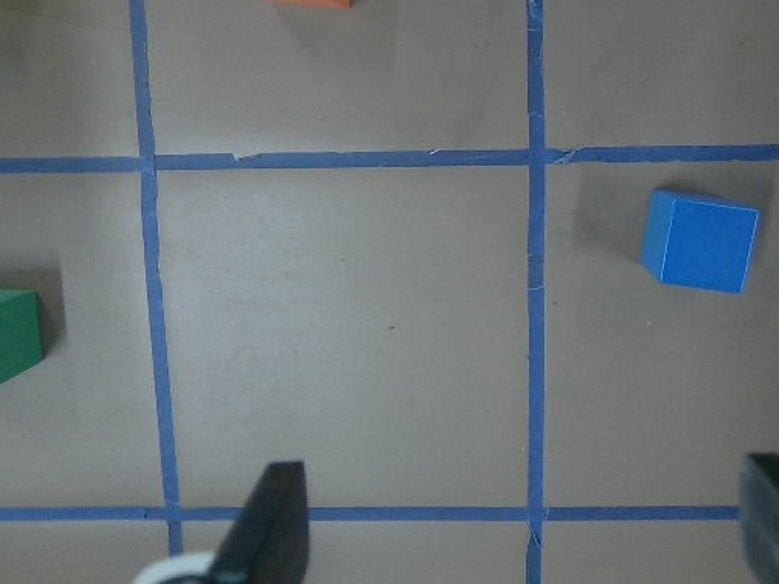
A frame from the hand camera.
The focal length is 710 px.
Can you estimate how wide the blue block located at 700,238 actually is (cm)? 6.0 cm
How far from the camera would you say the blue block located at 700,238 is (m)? 0.394 m
